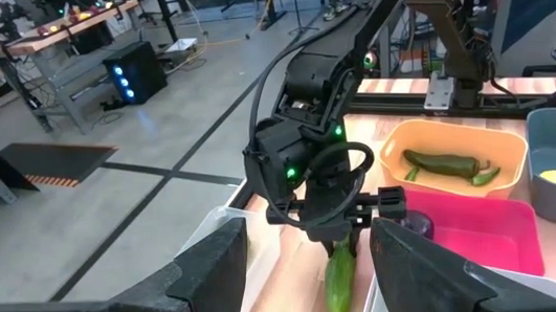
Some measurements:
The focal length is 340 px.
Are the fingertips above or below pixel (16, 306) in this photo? Above.
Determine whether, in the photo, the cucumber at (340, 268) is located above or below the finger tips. Below.
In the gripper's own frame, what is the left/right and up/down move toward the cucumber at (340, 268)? 2.9 inches right / 8.6 inches down.
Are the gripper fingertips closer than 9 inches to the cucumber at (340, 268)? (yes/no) No.
